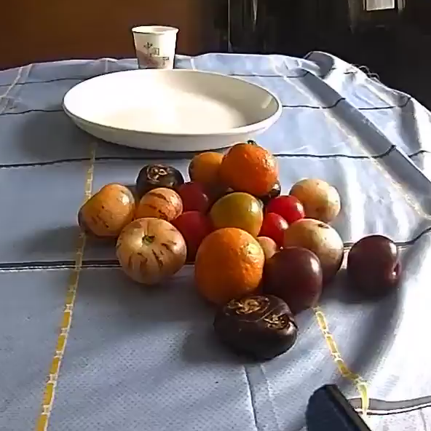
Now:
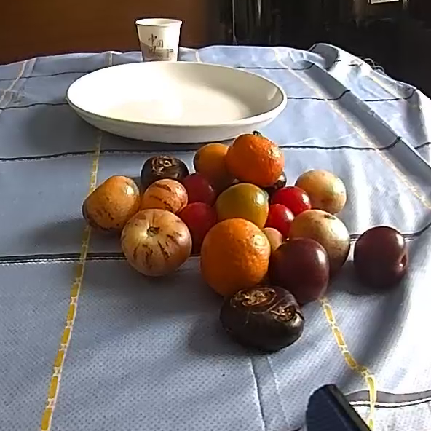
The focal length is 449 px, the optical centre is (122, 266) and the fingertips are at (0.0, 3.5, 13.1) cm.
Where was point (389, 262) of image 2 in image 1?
[383, 270]
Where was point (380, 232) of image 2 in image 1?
[373, 241]
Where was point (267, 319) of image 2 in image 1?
[261, 327]
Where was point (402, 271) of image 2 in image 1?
[395, 280]
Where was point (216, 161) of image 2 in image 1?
[211, 169]
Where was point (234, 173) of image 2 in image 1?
[229, 182]
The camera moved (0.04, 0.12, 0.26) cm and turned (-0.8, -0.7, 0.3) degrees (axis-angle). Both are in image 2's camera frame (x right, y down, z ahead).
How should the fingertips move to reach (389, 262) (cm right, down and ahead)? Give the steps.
Match in image 1: (383, 270)
Lens distortion: too large to triangulate
Depth: about 25.9 cm
Right of the camera: about 17.7 cm
Down from the camera: about -0.2 cm
Offset = (right, down, depth) - fingertips = (17.7, -0.2, 25.9) - (0.0, 3.5, 13.1) = (17.7, -3.7, 12.8) cm
Between the fingers? no
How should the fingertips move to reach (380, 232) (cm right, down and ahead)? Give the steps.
Match in image 1: (373, 241)
Lens distortion: too large to triangulate
Depth: about 26.7 cm
Right of the camera: about 17.5 cm
Down from the camera: about -2.3 cm
Offset = (right, down, depth) - fingertips = (17.5, -2.3, 26.7) - (0.0, 3.5, 13.1) = (17.5, -5.8, 13.6) cm
Between the fingers? no
